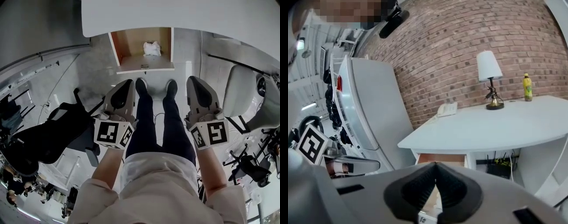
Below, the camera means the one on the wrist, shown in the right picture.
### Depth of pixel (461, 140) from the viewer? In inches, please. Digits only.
10.9

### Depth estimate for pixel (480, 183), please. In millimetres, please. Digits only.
43

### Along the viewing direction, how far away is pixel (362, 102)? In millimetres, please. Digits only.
593

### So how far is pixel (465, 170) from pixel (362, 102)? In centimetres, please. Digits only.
79.0

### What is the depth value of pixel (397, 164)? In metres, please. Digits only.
0.716

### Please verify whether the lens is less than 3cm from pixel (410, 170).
no

